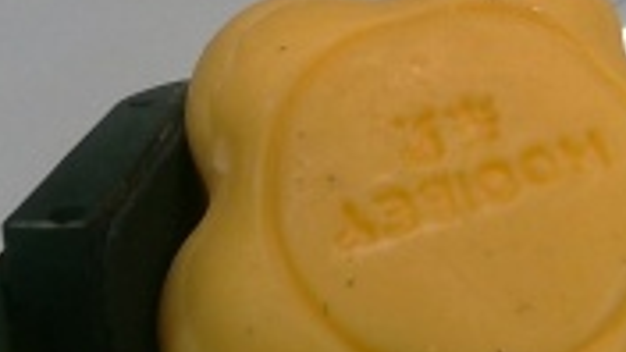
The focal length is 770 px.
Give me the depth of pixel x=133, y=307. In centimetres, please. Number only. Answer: 7.1
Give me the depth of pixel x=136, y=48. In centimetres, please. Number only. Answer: 23.4
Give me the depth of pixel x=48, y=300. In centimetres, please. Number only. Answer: 6.7
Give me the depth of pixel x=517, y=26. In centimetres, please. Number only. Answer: 6.4
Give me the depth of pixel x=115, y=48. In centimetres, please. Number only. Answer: 23.4
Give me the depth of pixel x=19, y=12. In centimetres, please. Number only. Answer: 24.2
